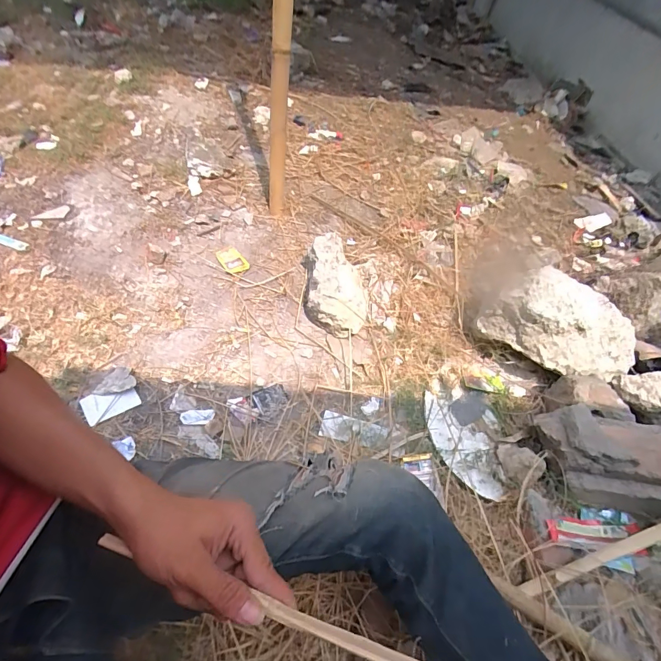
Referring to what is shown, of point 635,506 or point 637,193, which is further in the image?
point 637,193

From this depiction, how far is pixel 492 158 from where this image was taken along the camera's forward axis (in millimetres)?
1571

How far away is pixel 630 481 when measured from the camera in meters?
0.736

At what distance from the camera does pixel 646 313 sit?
102.3cm

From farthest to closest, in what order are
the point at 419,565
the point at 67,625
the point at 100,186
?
the point at 100,186 → the point at 419,565 → the point at 67,625

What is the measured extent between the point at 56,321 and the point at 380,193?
108.3cm

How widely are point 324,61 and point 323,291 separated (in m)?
1.610

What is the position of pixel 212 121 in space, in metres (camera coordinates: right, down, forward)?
(-0.437, -0.778, 1.425)

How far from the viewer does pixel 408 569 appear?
45.8 cm

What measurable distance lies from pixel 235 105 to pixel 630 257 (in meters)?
1.535

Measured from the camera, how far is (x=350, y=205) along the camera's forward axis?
4.445 feet

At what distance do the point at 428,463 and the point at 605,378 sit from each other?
1.536 feet

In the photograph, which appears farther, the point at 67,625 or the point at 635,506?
the point at 635,506

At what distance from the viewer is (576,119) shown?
1856 mm

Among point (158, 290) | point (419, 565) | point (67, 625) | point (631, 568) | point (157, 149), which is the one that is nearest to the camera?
point (67, 625)

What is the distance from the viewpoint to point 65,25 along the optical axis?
1611mm

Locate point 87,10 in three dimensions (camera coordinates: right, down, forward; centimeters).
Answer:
(-110.1, -144.8, 173.5)

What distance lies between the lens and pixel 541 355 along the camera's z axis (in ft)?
2.936

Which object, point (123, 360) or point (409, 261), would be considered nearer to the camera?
point (123, 360)

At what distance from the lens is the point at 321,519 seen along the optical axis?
441 mm

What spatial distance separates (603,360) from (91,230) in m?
1.357

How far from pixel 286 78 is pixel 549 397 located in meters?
1.021

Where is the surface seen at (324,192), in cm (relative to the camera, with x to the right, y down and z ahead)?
(-2.1, -48.4, 134.4)
